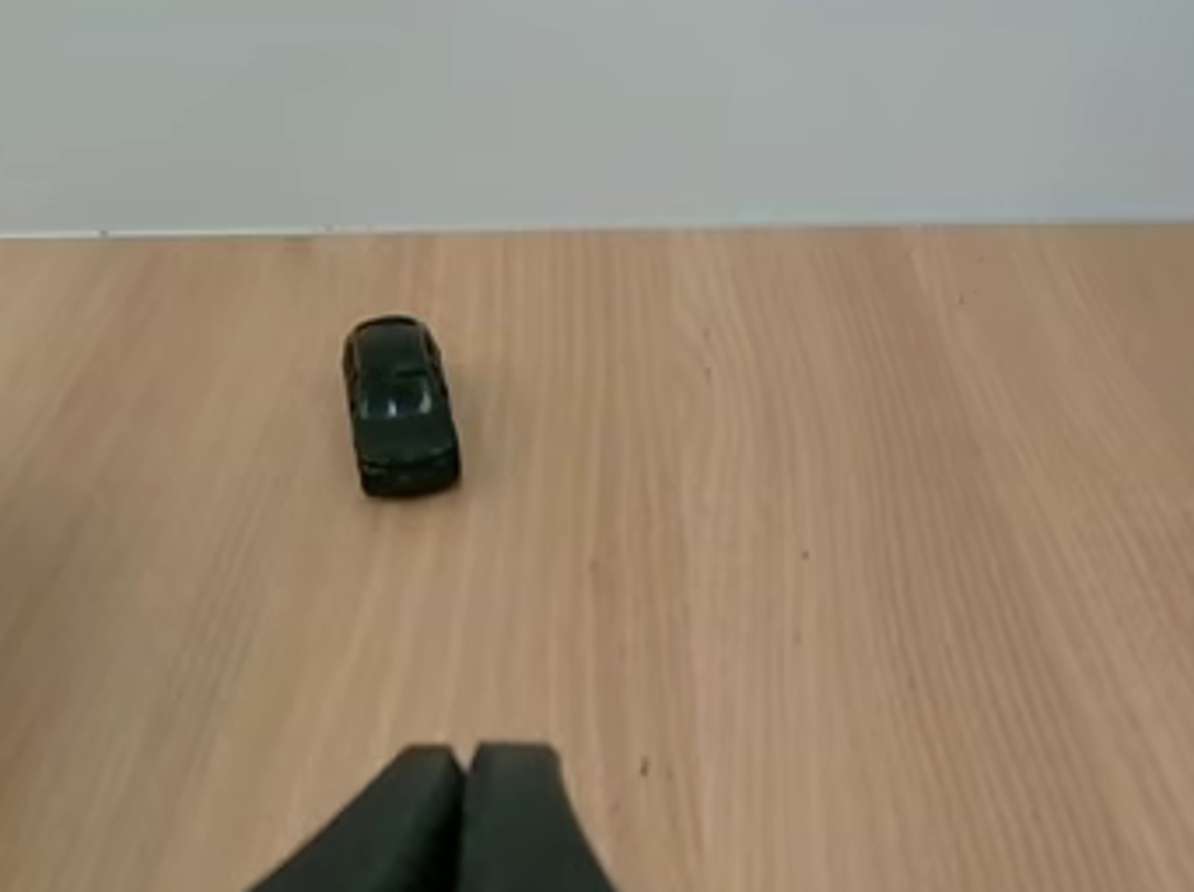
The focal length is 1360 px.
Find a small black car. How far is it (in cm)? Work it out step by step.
Pixel: (397, 386)
Edge pixels: (352, 414), (445, 398)
Apparent size = √((445 - 352)² + (414 - 398)²) = 94 px
Physical size ≈ 2.5 cm
Distance = focal length × physical size / apparent size = 1360 × 2.5 / 94 = 36.2 cm
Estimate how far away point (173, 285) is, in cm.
45.5
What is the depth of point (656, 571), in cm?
33.4
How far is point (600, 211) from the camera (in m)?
0.482
